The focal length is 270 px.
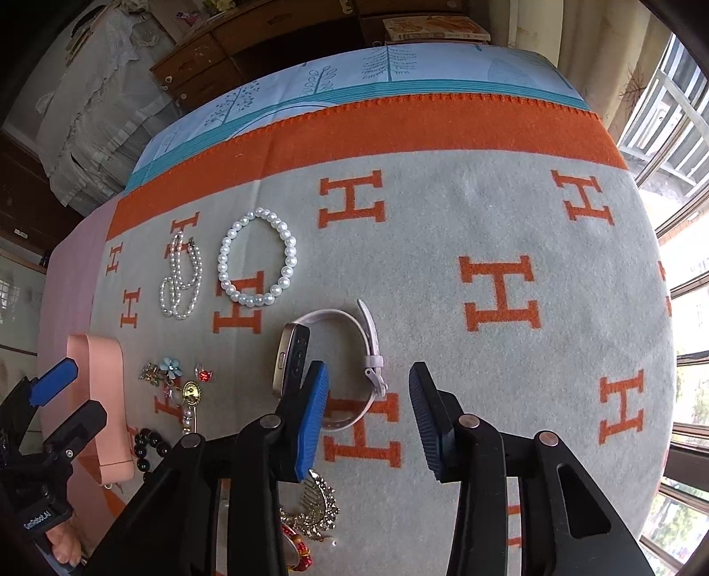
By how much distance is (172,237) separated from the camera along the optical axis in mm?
215

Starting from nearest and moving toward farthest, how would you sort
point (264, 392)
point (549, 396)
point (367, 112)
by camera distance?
point (549, 396) → point (264, 392) → point (367, 112)

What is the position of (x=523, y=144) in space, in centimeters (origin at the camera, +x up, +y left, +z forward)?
(12.4, -12.2, 15.8)

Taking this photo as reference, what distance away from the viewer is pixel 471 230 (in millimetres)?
153

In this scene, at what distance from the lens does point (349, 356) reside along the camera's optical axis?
0.503ft

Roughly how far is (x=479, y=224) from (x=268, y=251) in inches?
5.63

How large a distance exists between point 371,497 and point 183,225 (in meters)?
0.28

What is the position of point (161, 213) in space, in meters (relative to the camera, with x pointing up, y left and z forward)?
(0.104, 0.234, 0.231)

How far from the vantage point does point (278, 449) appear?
0.07m

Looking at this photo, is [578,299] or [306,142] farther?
[306,142]

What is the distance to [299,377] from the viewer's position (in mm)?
142

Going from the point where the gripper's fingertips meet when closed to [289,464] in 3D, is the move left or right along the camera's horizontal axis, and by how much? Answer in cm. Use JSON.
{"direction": "left", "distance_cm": 2.3}

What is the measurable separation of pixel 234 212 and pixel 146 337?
0.15 m

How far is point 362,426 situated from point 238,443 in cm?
8.9

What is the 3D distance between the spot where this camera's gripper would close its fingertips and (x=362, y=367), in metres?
0.02

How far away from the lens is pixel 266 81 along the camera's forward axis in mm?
255

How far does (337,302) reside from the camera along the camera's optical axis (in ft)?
0.53

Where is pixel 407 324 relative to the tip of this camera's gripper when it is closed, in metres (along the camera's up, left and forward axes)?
(0.025, -0.021, 0.021)

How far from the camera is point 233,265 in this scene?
0.19 metres

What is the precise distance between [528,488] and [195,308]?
0.23m

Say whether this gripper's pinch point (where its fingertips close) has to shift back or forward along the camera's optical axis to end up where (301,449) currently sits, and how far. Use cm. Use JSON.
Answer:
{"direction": "back", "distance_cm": 6.0}

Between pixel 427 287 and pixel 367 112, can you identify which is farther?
pixel 367 112

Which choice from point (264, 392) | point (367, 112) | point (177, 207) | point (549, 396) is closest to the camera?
point (549, 396)

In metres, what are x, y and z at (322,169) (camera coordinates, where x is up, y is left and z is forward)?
(0.103, 0.034, 0.187)

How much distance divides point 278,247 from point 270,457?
14.6cm

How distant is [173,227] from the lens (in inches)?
8.59
